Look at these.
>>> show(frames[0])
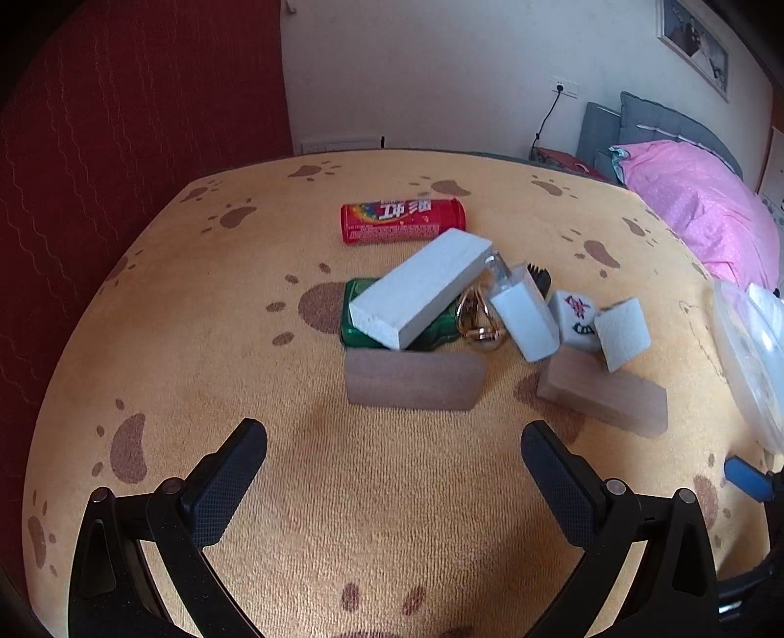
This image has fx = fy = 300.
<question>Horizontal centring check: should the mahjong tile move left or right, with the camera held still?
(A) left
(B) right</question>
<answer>A</answer>
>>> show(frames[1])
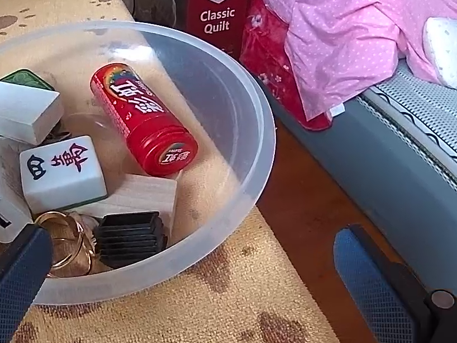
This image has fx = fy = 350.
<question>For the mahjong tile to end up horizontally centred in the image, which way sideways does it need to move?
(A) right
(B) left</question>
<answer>A</answer>
